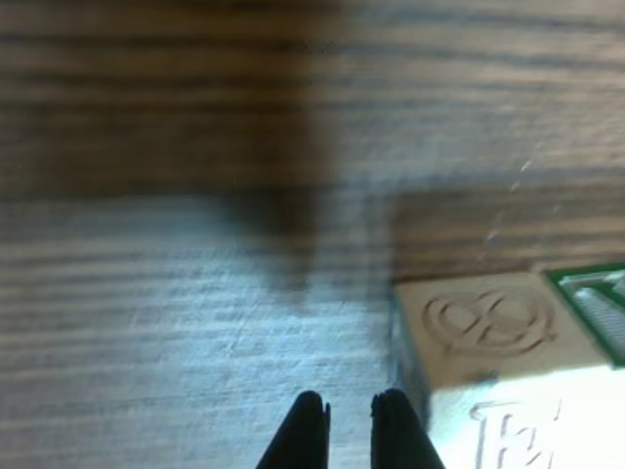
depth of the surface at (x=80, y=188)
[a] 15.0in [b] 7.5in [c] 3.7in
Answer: c
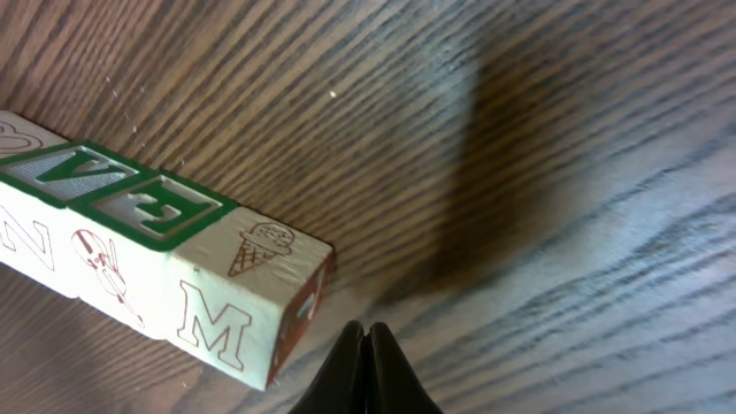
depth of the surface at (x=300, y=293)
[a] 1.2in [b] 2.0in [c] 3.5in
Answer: c
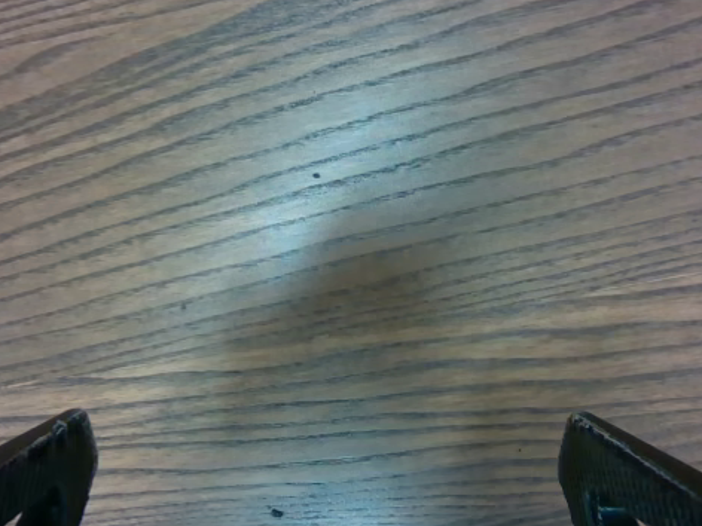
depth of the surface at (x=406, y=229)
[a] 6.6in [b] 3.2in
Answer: a
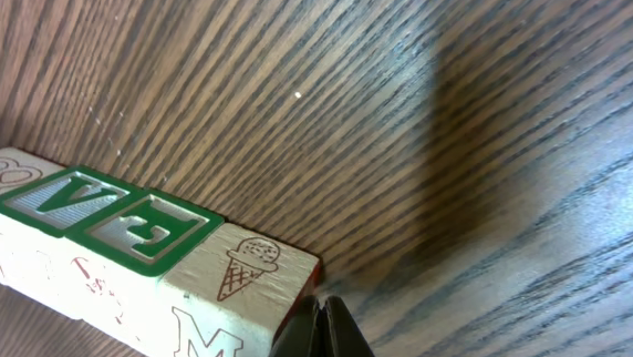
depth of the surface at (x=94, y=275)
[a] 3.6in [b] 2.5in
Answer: a
